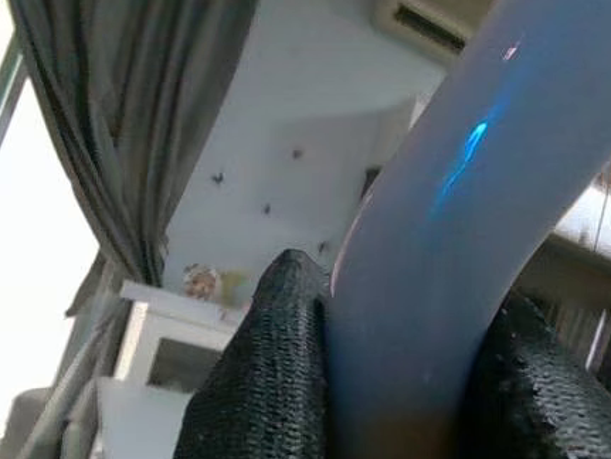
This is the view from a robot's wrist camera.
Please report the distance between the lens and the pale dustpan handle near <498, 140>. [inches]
Around 2.6 inches
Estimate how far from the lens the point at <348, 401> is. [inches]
Around 2.7 inches
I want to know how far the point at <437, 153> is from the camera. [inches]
Around 2.7 inches
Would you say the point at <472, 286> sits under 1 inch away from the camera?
No
